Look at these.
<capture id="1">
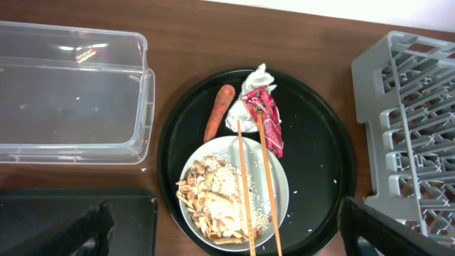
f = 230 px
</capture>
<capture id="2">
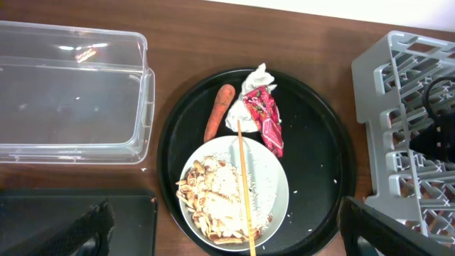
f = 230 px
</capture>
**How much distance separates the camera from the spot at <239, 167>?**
41.5 cm

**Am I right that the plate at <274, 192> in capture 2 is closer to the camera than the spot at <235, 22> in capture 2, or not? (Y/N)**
Y

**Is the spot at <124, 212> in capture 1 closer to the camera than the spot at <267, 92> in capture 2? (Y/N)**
Y

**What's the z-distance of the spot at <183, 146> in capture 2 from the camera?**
41.7 cm

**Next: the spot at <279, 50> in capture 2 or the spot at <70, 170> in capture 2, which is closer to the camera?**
the spot at <70, 170> in capture 2

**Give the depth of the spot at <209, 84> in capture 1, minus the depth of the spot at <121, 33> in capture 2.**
8.8 cm

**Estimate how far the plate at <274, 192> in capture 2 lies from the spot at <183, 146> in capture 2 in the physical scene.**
18.2 cm

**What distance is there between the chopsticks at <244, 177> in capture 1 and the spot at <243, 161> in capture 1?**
2.7 cm

